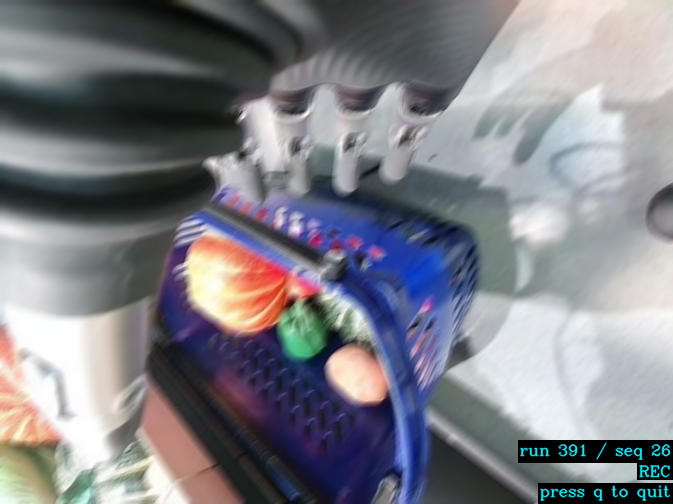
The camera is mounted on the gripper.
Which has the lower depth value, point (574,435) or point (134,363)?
point (134,363)
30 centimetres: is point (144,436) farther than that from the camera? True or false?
true
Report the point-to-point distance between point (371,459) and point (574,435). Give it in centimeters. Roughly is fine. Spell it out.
thirty-eight centimetres
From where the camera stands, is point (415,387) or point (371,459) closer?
point (415,387)
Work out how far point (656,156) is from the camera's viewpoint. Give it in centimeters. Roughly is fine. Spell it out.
thirty-eight centimetres
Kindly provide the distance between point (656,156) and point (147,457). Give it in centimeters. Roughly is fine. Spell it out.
seventy centimetres
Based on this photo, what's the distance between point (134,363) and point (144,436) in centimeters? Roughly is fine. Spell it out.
forty-two centimetres
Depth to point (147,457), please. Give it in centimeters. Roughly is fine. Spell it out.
forty-two centimetres
